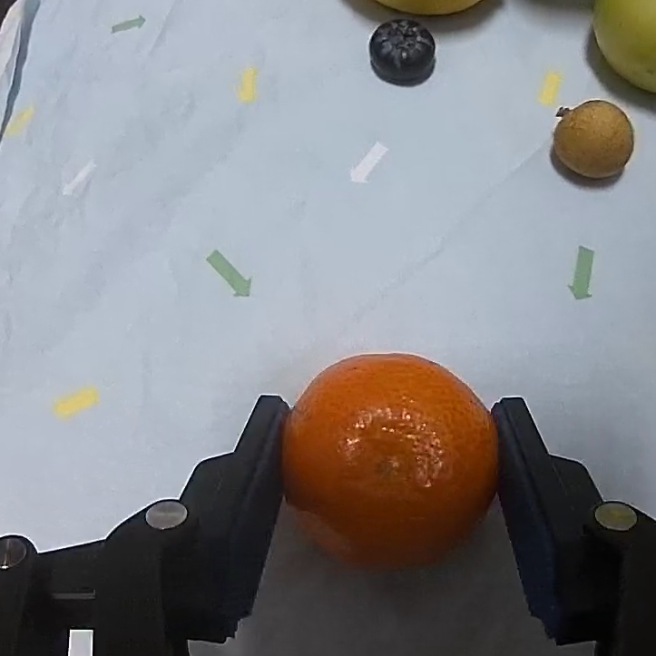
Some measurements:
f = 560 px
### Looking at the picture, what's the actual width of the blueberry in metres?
0.020 m.

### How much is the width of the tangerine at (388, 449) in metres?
0.041 m.

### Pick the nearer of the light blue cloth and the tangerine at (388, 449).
The tangerine.

